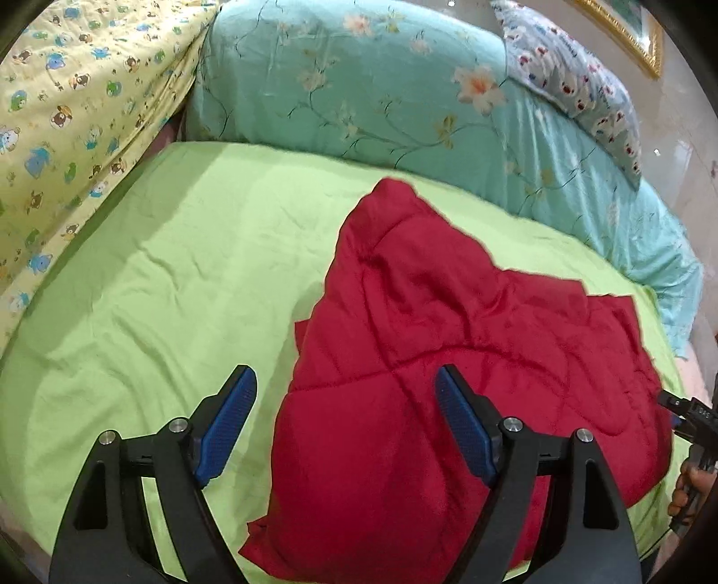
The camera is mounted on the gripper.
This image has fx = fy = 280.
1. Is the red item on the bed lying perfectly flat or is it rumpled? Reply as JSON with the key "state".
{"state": "rumpled"}
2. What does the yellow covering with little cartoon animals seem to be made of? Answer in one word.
Fabric
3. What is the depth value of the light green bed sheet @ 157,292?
Its depth is about 24.9cm.
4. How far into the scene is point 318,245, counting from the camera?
Approximately 35.1cm.
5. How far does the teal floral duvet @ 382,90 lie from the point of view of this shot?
Roughly 38.9cm.
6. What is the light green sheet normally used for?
Covering a mattress
